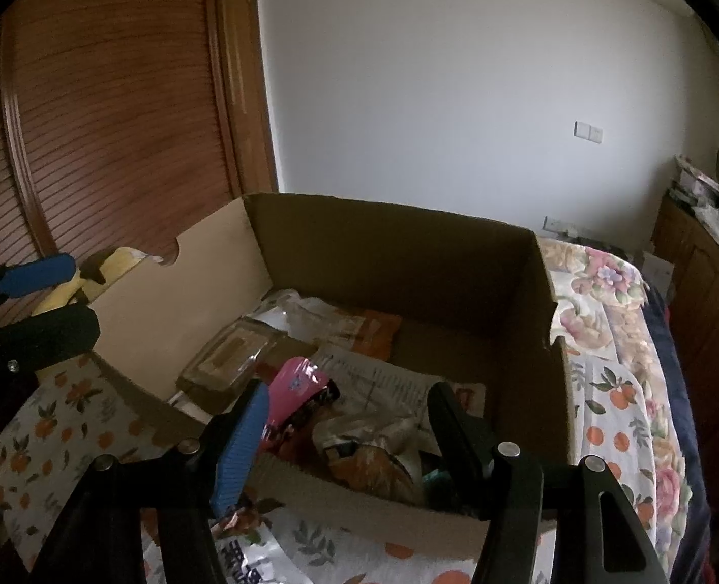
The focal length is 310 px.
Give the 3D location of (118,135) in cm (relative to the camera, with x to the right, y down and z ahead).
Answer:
(-61.7, -41.7, 55.6)

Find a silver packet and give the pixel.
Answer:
(255, 573)

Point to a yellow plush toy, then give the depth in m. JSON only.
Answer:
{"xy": [97, 278], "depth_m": 0.469}

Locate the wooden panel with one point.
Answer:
(102, 120)

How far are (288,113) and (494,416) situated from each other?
2.140 meters

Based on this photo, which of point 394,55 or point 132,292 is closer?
point 132,292

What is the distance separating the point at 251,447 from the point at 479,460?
0.070 m

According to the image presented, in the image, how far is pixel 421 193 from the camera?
6.050 feet

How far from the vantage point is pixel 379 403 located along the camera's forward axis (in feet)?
0.768

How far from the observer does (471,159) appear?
1602 millimetres

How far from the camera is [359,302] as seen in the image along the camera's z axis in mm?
346

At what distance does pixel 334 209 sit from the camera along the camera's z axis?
299mm

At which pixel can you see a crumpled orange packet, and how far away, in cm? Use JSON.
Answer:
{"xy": [371, 450], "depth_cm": 18.1}

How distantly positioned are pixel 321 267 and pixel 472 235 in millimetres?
164

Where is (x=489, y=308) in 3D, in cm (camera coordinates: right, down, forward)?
(12.8, 1.5, 28.8)

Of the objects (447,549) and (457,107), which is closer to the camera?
(447,549)

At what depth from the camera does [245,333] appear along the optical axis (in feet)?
0.978

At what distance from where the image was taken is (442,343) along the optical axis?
29.8 centimetres

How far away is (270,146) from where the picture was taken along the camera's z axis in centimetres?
190.0

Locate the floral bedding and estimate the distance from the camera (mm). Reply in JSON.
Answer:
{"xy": [605, 323], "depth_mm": 669}

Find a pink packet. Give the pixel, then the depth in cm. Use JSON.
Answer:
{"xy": [298, 387], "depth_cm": 21.1}

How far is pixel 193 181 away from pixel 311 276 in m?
0.769

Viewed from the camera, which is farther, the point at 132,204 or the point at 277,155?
the point at 277,155
